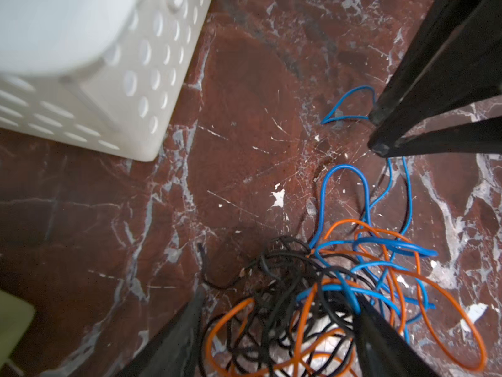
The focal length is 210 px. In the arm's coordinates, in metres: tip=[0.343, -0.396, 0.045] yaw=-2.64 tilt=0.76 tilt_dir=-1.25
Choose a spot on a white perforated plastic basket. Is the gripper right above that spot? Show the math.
White perforated plastic basket: at (108, 98)
Where the gripper would land: (268, 299)
Error right in the image ≈ -0.063 m
Error up in the image ≈ 0.070 m
Image right, in the arm's axes = (cos(yaw), sin(yaw)) = (cos(-2.64), sin(-2.64)) = (-0.877, -0.481)
Image up, in the arm's axes = (-sin(yaw), cos(yaw)) = (0.481, -0.877)
Move = error right · image right + error up · image up = -0.063 · (-0.877, -0.481) + 0.070 · (0.481, -0.877) = (0.089, -0.031) m
New position = tip + move = (0.343, -0.396) + (0.089, -0.031) = (0.432, -0.427) m
Length of the move = √(0.089² + (-0.031)²) = 0.094 m
Lined up (within 0.02 m)? 0.094 ≥ 0.02, so no
